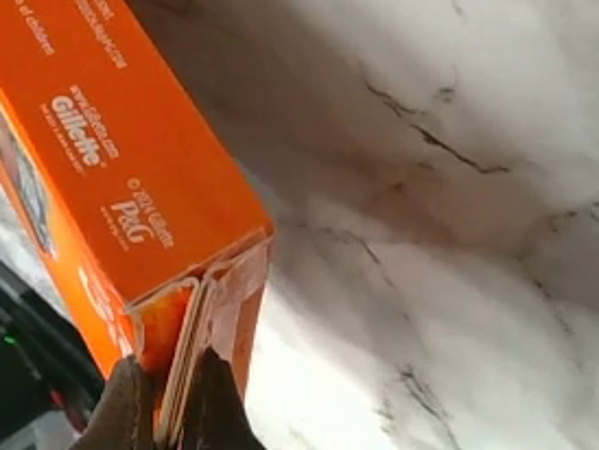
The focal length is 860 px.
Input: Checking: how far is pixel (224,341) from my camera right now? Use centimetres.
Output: Close to 14.1 cm.
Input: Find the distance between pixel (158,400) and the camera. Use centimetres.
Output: Pixel (158,400) sits about 12.2 cm away.
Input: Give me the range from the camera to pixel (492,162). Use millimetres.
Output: It's 133 mm away.
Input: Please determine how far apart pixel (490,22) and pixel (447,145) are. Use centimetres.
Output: Looks like 2.5 cm.
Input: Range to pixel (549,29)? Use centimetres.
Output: About 11.2 cm from the camera.
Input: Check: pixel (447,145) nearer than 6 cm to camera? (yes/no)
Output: No.
